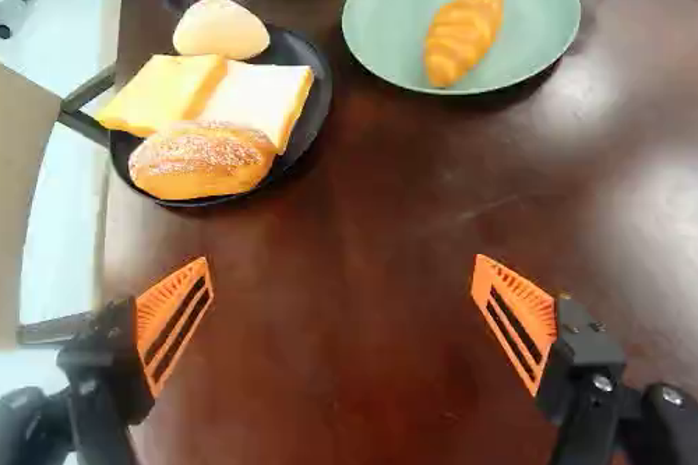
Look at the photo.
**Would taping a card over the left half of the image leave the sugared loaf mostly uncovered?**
no

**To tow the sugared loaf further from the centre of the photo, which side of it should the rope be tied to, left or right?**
left

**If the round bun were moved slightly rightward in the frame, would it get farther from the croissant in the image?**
no

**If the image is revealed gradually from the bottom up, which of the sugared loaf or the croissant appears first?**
the sugared loaf

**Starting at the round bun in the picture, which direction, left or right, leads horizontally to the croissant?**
right

